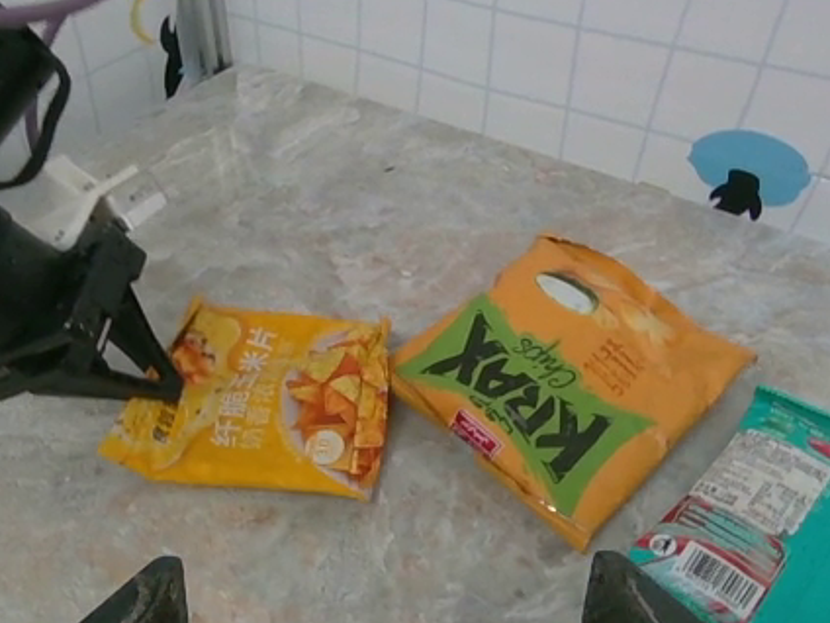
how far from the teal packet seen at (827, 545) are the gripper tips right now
33.1 centimeters
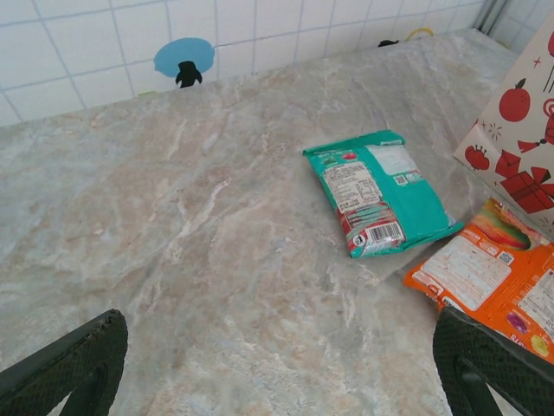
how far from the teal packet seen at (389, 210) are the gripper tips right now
27.8 centimeters
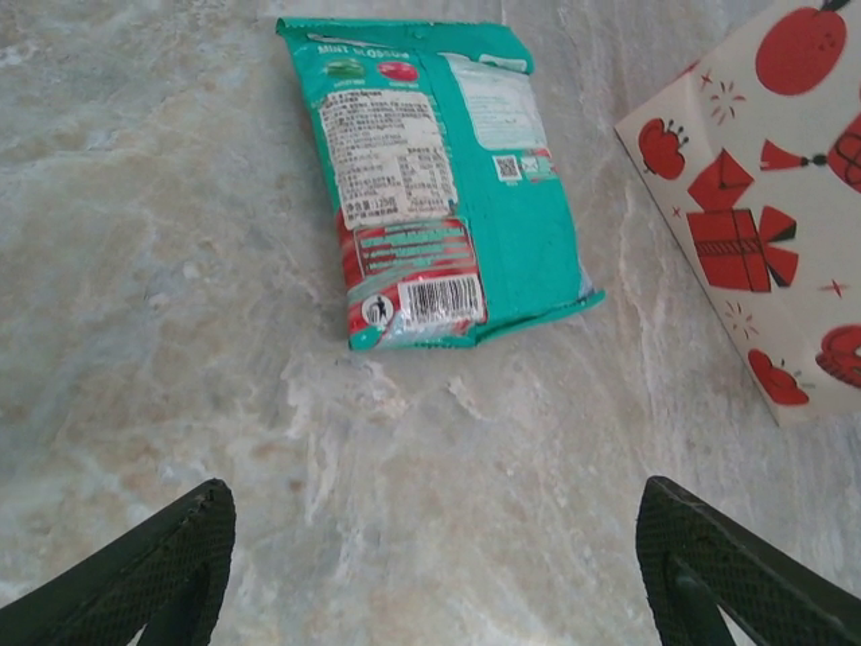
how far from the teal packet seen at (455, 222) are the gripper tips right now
14.3 centimeters
